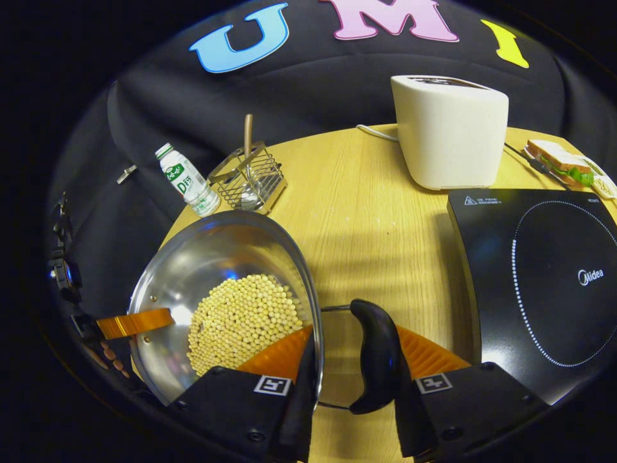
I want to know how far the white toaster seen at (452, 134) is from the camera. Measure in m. Roughly 0.156 m
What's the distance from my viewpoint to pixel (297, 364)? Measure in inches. Roughly 3.3 in
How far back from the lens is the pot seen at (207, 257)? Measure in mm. Roughly 236 mm
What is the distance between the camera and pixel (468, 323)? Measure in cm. Roughly 11.9 cm
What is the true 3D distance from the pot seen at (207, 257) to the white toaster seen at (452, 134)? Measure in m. Roughly 0.323 m
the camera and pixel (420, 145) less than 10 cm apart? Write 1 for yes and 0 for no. 0
